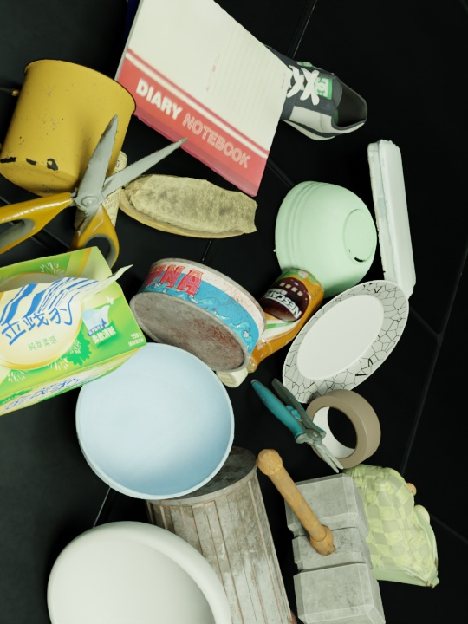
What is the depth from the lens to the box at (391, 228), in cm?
105.7
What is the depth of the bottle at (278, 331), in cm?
91.1
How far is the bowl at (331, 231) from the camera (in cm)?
98.3
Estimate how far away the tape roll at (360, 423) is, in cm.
98.4
